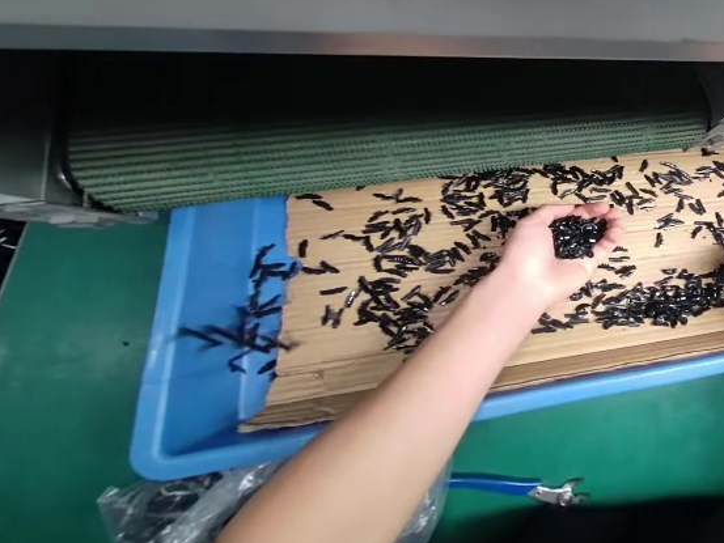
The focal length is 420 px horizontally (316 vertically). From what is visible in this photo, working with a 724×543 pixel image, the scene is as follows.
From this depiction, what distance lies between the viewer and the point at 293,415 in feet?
1.357

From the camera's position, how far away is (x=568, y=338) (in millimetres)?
374

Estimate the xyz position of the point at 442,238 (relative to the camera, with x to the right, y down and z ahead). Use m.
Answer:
(0.065, -0.036, 0.431)

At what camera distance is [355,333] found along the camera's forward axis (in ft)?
1.460

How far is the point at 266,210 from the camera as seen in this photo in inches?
19.34

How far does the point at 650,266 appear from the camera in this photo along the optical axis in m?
0.362

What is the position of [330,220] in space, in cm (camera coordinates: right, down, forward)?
(-3.1, -6.3, 46.6)

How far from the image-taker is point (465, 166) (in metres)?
0.315

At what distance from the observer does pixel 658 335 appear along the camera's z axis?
0.344 m

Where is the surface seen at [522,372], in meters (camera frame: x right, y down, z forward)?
(0.119, 0.114, 0.362)

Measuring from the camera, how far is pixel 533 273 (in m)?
0.323

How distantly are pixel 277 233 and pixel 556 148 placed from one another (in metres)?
0.291

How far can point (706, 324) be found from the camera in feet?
1.084

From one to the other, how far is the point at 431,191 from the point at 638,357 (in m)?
0.281

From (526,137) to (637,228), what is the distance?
0.629 ft
